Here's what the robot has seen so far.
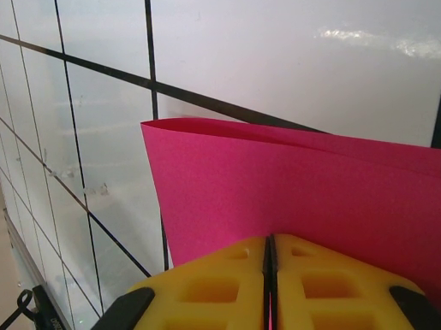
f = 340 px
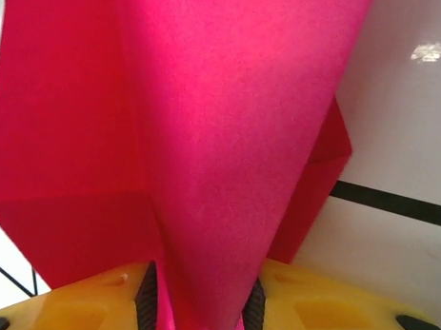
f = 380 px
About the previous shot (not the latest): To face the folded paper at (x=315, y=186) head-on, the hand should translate 1.0 centimeters right and 2.5 centimeters up.
